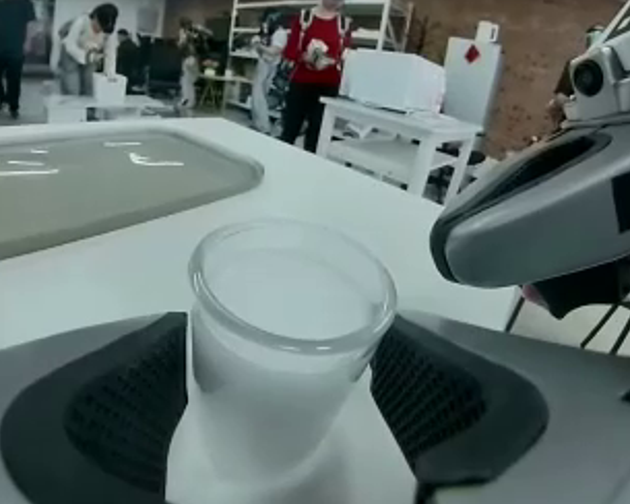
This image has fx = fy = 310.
the dish at [60, 195] depth estimate: 0.2 meters
estimated depth of the surface at [393, 110]: 1.3 meters
the surface at [158, 56] depth (from camera): 3.6 meters
which nearer the small frosted white cup at [286, 401] or the surface at [137, 102]: the small frosted white cup at [286, 401]
more distant: the surface at [368, 441] or the surface at [426, 118]: the surface at [426, 118]
